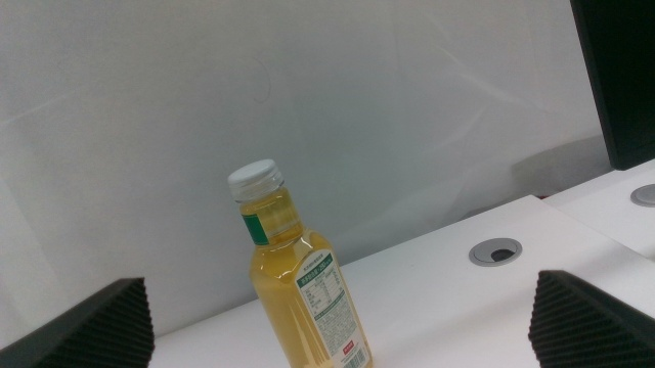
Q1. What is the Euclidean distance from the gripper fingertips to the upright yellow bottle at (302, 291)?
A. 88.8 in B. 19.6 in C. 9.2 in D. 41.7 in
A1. C

